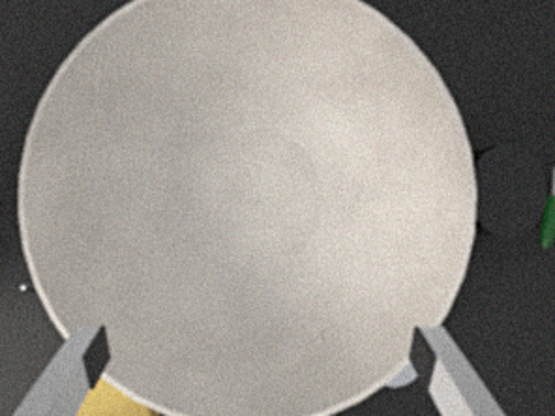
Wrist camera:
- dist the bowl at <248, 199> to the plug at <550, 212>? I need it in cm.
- 17.6 cm.
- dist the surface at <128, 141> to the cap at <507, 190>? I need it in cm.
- 19.7 cm.
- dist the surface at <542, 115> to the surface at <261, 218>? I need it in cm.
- 18.1 cm.
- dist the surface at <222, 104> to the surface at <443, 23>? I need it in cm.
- 13.8 cm.
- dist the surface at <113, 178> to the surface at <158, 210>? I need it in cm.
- 3.0 cm.
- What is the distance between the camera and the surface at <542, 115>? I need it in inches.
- 8.7 in.
